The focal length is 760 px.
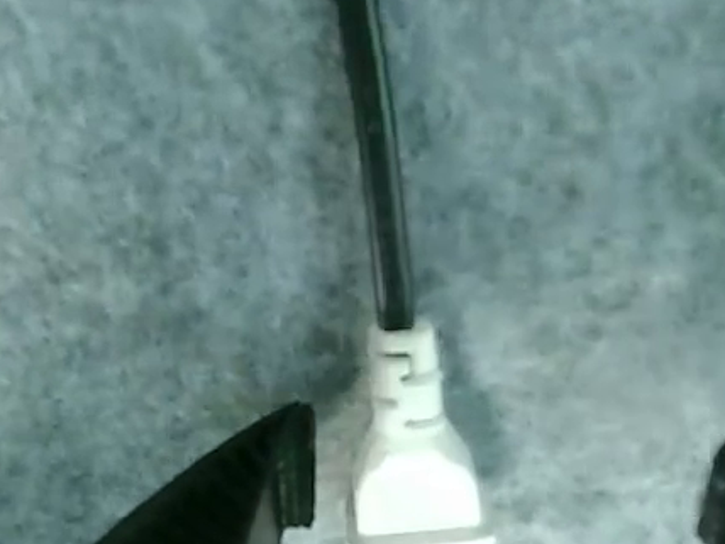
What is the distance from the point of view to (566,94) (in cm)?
10.1

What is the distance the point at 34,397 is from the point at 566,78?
9.3 centimetres

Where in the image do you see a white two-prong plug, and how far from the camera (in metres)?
(417, 485), 0.117 metres

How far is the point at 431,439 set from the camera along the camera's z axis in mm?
115

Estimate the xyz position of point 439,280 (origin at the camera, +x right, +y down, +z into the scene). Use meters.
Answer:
(0.011, 0.001, 0.112)

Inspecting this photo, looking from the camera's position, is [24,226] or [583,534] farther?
[583,534]

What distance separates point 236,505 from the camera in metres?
0.097

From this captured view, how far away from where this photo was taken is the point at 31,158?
10.6 centimetres

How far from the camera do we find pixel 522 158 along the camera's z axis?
0.105 m

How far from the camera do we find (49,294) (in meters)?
0.114

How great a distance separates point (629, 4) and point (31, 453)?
112mm

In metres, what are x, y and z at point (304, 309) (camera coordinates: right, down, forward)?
(-0.009, 0.006, 0.115)

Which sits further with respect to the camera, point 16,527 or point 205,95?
point 16,527

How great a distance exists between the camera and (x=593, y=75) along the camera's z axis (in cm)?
10.0

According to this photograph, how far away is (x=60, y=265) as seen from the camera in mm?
112

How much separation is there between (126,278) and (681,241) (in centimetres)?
8.1
